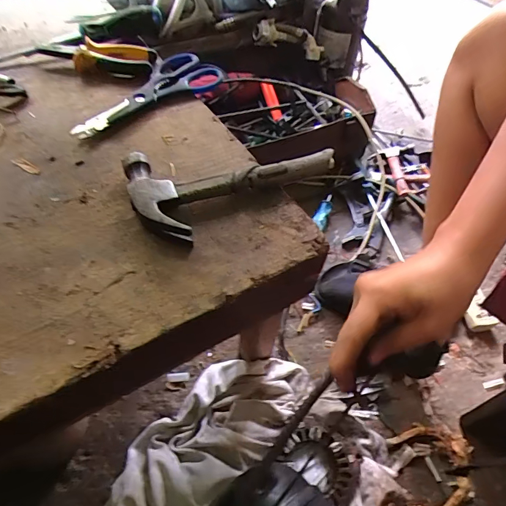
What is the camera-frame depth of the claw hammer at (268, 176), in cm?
38.2
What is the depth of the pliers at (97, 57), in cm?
49.8
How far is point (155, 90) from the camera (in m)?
0.464
